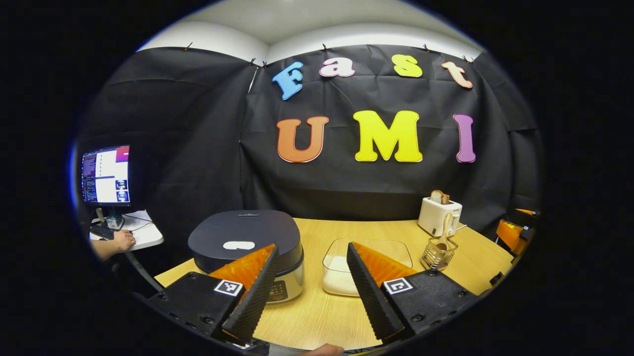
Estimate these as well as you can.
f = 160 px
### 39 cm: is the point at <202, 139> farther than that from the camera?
Yes.

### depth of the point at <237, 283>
6.2 cm.

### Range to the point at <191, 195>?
69.3 cm.

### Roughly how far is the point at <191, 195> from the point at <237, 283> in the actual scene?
92.1 cm.

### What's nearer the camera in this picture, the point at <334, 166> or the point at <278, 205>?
The point at <334, 166>.

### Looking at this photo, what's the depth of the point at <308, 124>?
81.2 cm.

